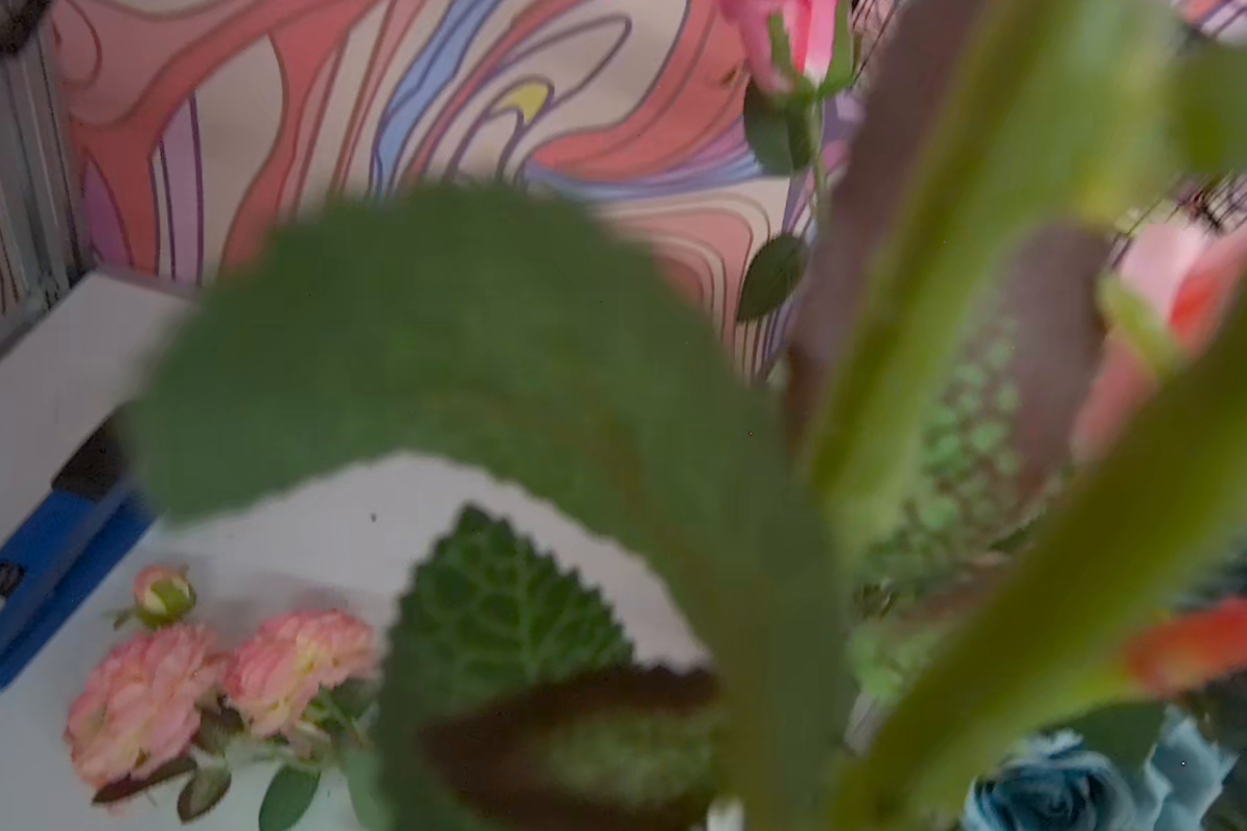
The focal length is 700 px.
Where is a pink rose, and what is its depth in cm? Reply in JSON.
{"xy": [130, 726], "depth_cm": 31.4}
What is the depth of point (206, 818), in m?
0.353
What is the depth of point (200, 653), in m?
0.340
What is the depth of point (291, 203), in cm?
54.5
